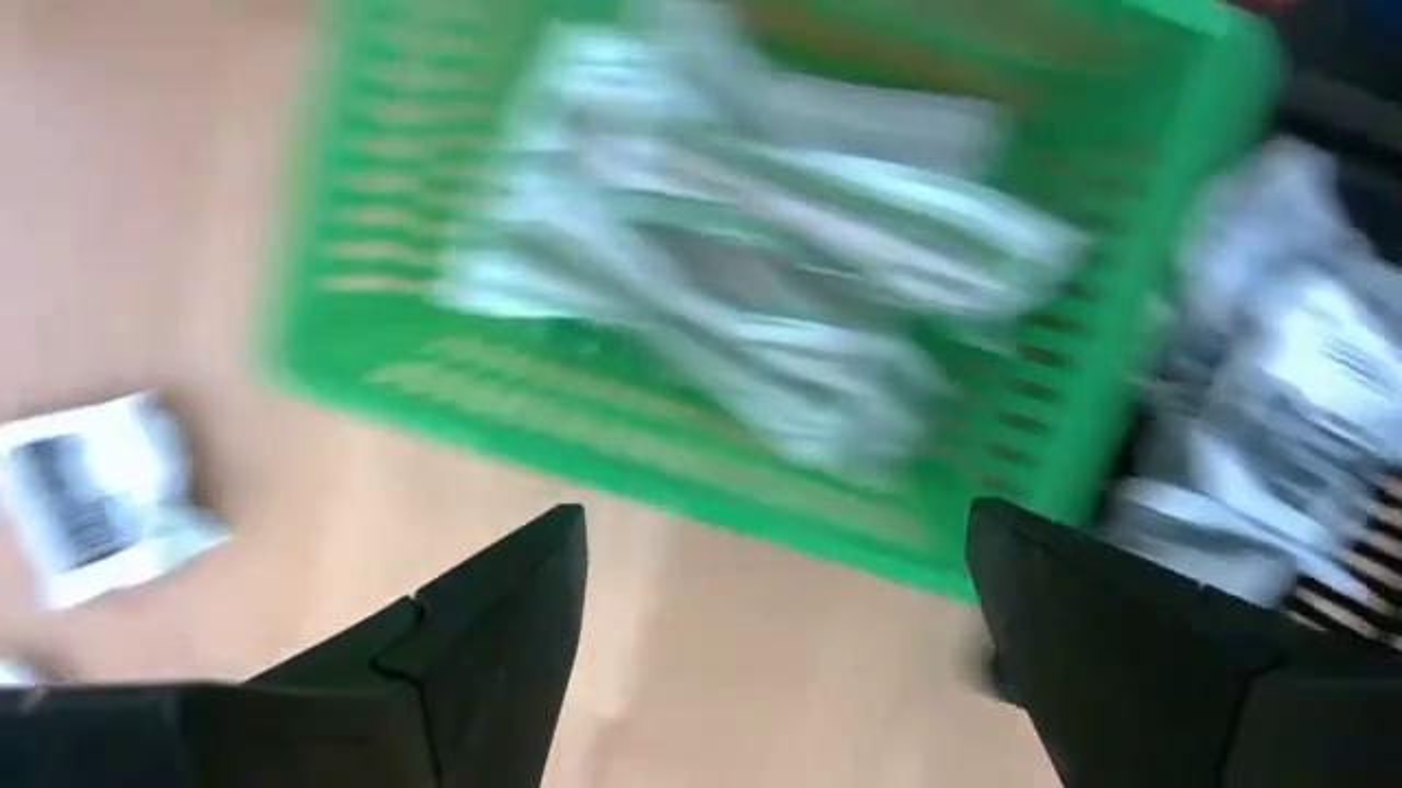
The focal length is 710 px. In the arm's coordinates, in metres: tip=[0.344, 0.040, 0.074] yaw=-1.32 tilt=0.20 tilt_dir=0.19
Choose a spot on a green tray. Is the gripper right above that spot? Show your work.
Green tray: at (658, 487)
Going straight down, the gripper lands at: (756, 473)
Gap right in the image ≈ -0.018 m
Gap up in the image ≈ 0.001 m
Image right, in the arm's axes = (cos(yaw), sin(yaw)) = (cos(-1.32), sin(-1.32)) = (0.248, -0.969)
Image up, in the arm's axes = (-sin(yaw), cos(yaw)) = (0.969, 0.248)
Move = gap right × image right + gap up × image up = -0.018 × (0.248, -0.969) + 0.001 × (0.969, 0.248) = (-0.003, 0.018) m
Target = tip + move = (0.344, 0.040) + (-0.003, 0.018) = (0.341, 0.058) m
Distance to move = √((-0.003)² + 0.018²) = 0.018 m
Lined up (within 0.02 m)? 0.018 < 0.02, so yes
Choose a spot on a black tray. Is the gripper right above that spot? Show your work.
Black tray: at (1284, 416)
Going straight down, the gripper lands at: (756, 473)
Gap right in the image ≈ 0.116 m
Gap up in the image ≈ 0.009 m
Image right, in the arm's axes = (cos(yaw), sin(yaw)) = (cos(-1.32), sin(-1.32)) = (0.248, -0.969)
Image up, in the arm's axes = (-sin(yaw), cos(yaw)) = (0.969, 0.248)
Move = gap right × image right + gap up × image up = 0.116 × (0.248, -0.969) + 0.009 × (0.969, 0.248) = (0.037, -0.110) m
Target = tip + move = (0.344, 0.040) + (0.037, -0.110) = (0.381, -0.070) m
Distance to move = √(0.037² + (-0.110)²) = 0.116 m
Lined up (within 0.02 m)? 0.116 ≥ 0.02, so no
